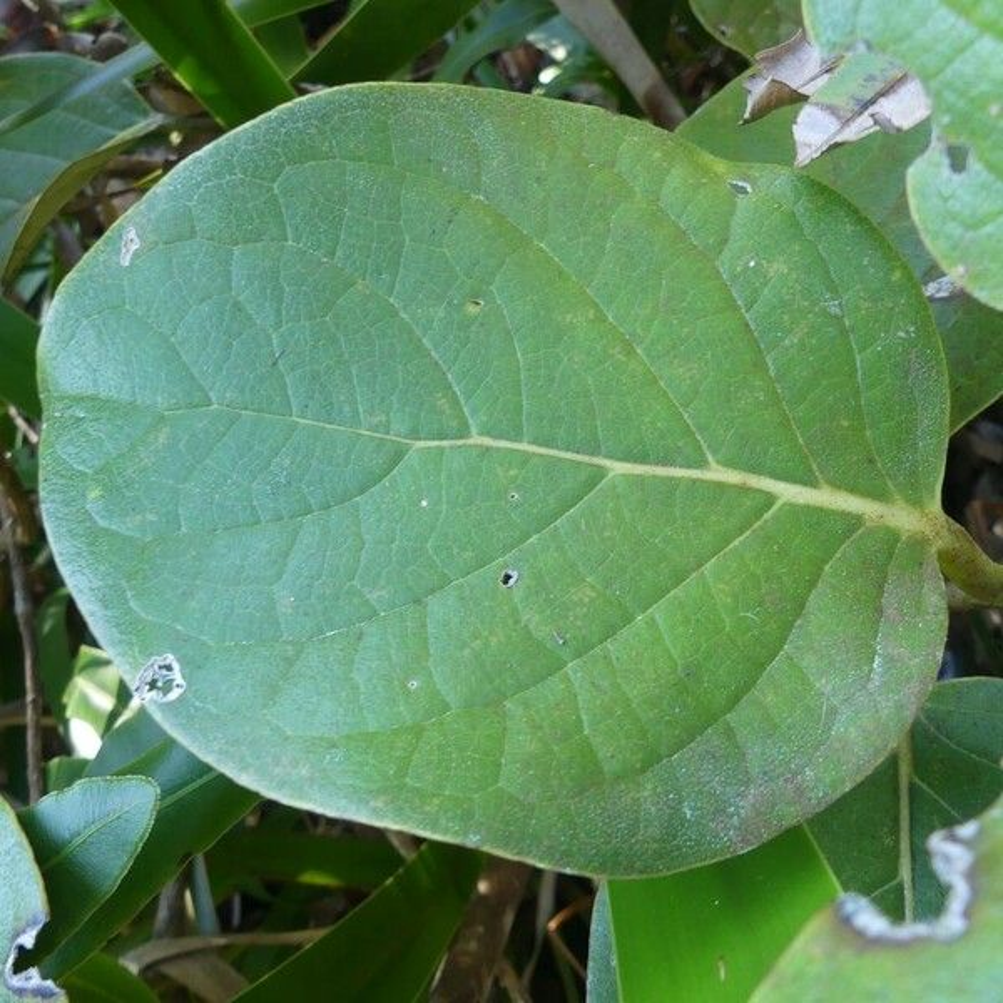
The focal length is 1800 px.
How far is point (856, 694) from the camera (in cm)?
23.0
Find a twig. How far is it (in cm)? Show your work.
Position in the image: (213, 945)
Edges: (119, 958), (330, 928)
Span in pixels = sqrt((330 - 119)**2 + (958 - 928)**2) = 213 px
Real span ~ 3.9 cm
Distance = focal length * real span / span in pixels = 1800 * 3.9 / 213 = 33.0 cm
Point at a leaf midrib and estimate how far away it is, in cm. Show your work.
Position in the image: (669, 472)
Edges: (161, 412), (936, 519)
Span in pixels = sqrt((936 - 161)**2 + (519 - 412)**2) = 782 px
Real span ~ 10.4 cm
Distance = focal length * real span / span in pixels = 1800 * 10.4 / 782 = 23.9 cm
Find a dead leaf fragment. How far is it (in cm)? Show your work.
Position in the image: (833, 94)
Edges: (744, 84), (930, 106)
Span in pixels = sqrt((930 - 744)**2 + (106 - 84)**2) = 187 px
Real span ~ 2.5 cm
Distance = focal length * real span / span in pixels = 1800 * 2.5 / 187 = 24.1 cm
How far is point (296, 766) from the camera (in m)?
0.218
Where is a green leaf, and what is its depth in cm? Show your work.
Position in the image: (509, 478)
Edges: (47, 345), (990, 592)
Span in pixels = sqrt((990 - 47)**2 + (592 - 345)**2) = 975 px
Real span ~ 12.5 cm
Distance = focal length * real span / span in pixels = 1800 * 12.5 / 975 = 23.1 cm
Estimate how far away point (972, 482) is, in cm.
36.6
